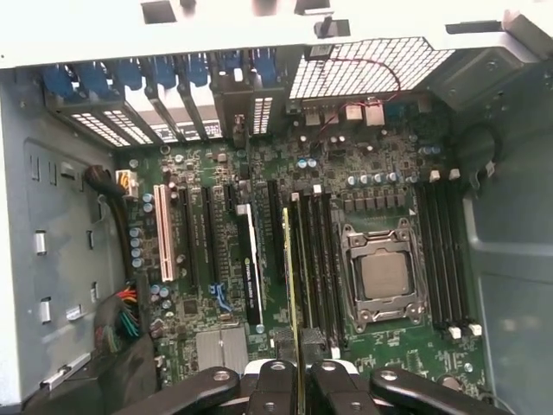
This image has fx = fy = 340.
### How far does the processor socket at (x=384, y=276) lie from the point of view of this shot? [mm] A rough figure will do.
321 mm.

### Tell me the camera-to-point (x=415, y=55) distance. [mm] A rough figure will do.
236 mm.

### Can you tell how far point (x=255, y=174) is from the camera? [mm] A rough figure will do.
326 mm.

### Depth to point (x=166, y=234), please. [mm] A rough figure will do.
301 mm.

